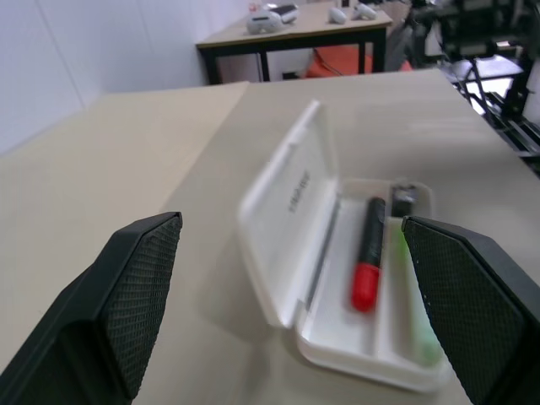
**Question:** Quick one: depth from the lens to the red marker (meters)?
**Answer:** 0.238 m

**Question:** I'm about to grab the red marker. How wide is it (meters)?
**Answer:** 0.015 m

